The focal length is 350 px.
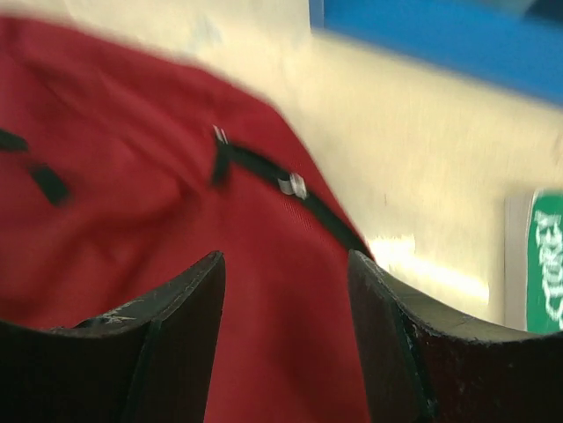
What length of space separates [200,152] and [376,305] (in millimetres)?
179

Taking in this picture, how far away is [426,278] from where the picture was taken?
0.836 feet

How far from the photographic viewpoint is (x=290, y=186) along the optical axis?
222 millimetres

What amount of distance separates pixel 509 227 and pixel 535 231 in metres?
0.023

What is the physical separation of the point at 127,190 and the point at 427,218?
21.7 centimetres

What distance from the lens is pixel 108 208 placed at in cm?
22.8

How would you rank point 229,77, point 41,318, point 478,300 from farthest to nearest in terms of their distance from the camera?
point 229,77 → point 478,300 → point 41,318

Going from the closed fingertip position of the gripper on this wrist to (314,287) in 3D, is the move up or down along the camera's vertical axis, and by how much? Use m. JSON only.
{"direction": "down", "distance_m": 0.025}

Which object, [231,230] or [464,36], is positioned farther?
[464,36]

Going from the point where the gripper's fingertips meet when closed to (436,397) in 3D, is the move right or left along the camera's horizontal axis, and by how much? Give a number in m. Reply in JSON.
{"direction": "right", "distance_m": 0.029}

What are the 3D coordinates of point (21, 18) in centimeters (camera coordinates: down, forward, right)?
(-15.2, 26.2, -20.4)

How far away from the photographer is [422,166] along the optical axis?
0.268 meters

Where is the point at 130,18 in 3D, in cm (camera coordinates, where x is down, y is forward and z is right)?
(-18.1, 31.2, -14.4)

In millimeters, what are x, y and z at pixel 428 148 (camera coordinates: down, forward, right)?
(-53, 269, 110)

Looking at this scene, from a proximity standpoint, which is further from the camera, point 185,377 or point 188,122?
point 188,122

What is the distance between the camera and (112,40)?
0.256m

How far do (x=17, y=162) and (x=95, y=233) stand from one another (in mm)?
76

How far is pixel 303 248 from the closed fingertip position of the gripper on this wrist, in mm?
68

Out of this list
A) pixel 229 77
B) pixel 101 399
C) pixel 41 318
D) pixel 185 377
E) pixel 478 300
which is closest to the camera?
pixel 101 399

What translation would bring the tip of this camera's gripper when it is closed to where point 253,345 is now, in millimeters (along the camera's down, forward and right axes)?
(60, 61, -20)

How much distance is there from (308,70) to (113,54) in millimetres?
150

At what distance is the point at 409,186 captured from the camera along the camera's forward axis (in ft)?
0.873

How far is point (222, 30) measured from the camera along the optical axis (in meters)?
0.302

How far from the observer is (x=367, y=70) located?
11.18 inches

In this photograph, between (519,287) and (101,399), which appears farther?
(519,287)

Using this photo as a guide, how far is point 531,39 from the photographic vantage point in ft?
0.868

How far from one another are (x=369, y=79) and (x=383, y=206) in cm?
10.6
